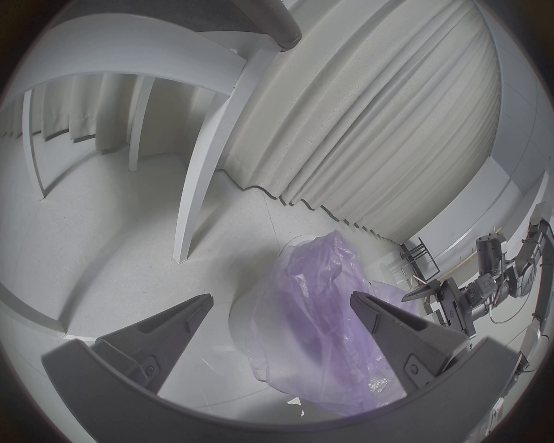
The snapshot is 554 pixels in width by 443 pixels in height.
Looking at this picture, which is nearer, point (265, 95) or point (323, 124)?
point (265, 95)

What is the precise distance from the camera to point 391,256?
5.122ft

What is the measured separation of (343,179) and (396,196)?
684mm

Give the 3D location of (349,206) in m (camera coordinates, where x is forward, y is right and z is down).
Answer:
(0.973, 0.508, -0.110)

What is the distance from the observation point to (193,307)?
2.81 inches

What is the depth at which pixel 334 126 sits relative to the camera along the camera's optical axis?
0.513 m

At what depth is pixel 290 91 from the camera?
1.314ft

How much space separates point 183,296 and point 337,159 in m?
0.853

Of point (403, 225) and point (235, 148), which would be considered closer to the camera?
point (235, 148)

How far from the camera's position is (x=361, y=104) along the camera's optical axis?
42.7 cm

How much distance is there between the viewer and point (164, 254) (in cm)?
30.5

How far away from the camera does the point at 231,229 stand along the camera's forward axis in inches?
18.98

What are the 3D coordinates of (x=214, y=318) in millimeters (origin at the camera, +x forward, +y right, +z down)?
(286, -139, 216)

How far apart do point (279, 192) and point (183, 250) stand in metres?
0.518

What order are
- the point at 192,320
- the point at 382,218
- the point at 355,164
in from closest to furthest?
the point at 192,320 → the point at 355,164 → the point at 382,218

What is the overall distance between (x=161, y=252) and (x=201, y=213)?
7.17 inches

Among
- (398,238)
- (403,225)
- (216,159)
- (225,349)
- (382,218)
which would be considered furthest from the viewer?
(398,238)

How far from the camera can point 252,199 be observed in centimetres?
65.9

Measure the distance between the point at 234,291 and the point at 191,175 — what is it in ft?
0.979

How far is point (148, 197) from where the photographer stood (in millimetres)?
361

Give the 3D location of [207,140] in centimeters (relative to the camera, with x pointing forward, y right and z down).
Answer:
(14.6, -7.7, -9.2)

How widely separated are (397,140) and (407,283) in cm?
165.8

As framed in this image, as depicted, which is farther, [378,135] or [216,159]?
[378,135]
